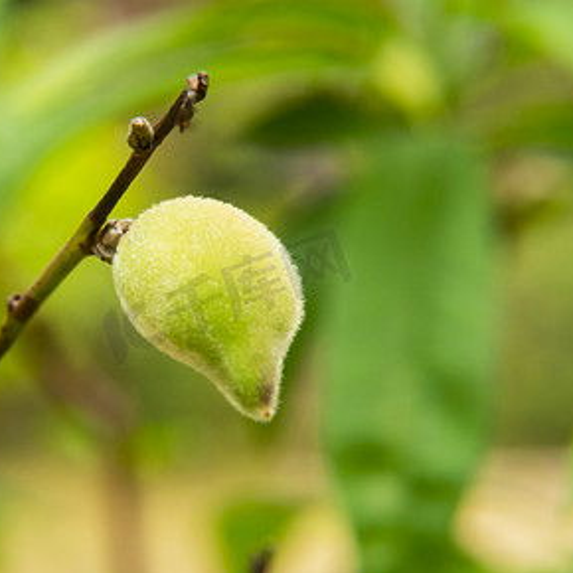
- Find out if the thin twig located at (42,293) is farther than 10 inches from the camera
- No
- how far away is the young green peach from the camera in this shot
No need to be exact. Write numbers in words.
- Seven inches
- please estimate depth for pixel (271,305)
No need to be exact. Write numbers in words.
- Seven inches
- Camera distance of pixel (109,244)? No need to be exact. Write numbers in words.
- Seven inches
- Estimate the real-world distance between pixel (245,388) and the thin twig located at (42,293). No need to be exact. Write numbers in words.
- One inch
- From where this photo was taken, how far away is pixel (119,249)? No need to be exact. Write numbers in words.
- Seven inches
- Estimate how far from the lens pixel (245,388) is. No need to be exact. Write numbers in words.
- Seven inches
